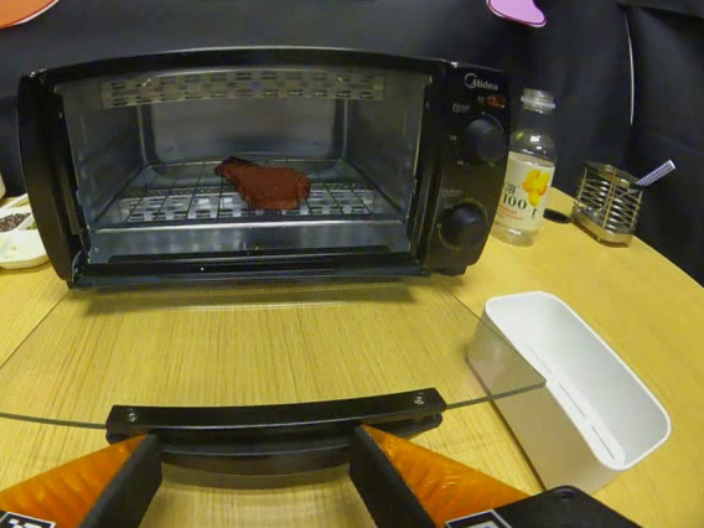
how far away is the bottle at (x=527, y=185) from the camera in this shot
Roughly is fine. Tell me briefly.
37 cm, roughly.
Which is nearer in depth, the point at (x=444, y=273) or the point at (x=203, y=51)? Tell me briefly.
The point at (x=203, y=51), it seems.
What is the true 3D distance from the point at (x=522, y=393) to the point at (x=42, y=51)? Roughly is fine. Tell me briefly.
The distance is about 71 cm.
Given 30 cm, is the point at (x=522, y=393) nearer the camera than that? Reply YES or NO.
YES
Taking the point at (x=42, y=51) as the closer one, how much farther is the point at (x=564, y=181)? Roughly is fine. Tell me briefly.
About 39 cm further away.
State how much farther from the camera the point at (x=112, y=284) is than the point at (x=148, y=461). Roughly is fine. Tell me briefly.
The point at (x=112, y=284) is farther by 13 cm.
What's the distance between the point at (x=112, y=284) and the bottle at (x=527, y=185)? Roughly is fine. Tell me briefly.
38 cm
